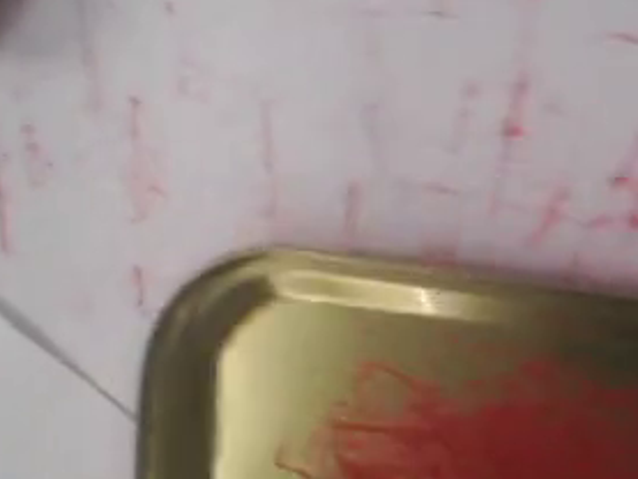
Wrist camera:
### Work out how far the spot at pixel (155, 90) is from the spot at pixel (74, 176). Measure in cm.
2.2 centimeters.

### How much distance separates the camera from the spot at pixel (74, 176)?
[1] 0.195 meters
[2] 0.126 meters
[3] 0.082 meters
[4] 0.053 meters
[1] 0.195 meters

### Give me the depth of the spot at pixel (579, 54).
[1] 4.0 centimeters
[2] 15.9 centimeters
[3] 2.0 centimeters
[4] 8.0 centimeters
[2] 15.9 centimeters

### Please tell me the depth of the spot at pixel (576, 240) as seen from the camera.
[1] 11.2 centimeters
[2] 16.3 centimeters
[2] 16.3 centimeters

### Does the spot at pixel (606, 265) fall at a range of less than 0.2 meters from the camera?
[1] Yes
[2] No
[1] Yes

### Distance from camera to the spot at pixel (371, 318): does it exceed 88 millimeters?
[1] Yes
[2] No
[1] Yes

